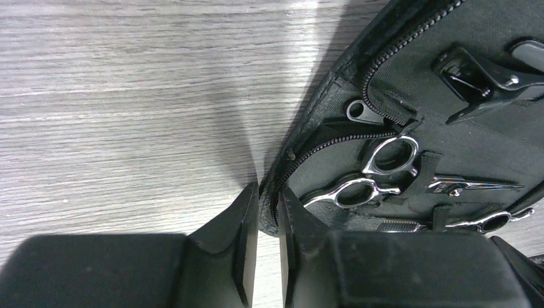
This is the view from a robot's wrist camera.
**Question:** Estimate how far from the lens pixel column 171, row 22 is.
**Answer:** 9.1 cm

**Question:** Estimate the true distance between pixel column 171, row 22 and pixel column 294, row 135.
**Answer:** 6.7 cm

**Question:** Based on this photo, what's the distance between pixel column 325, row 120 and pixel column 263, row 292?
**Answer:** 17.1 cm

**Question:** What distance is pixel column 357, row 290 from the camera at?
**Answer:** 3.0 cm

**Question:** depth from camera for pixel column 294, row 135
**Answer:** 12.8 cm

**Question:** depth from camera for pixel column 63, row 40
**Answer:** 8.8 cm

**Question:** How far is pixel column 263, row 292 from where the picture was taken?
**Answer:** 23.1 cm

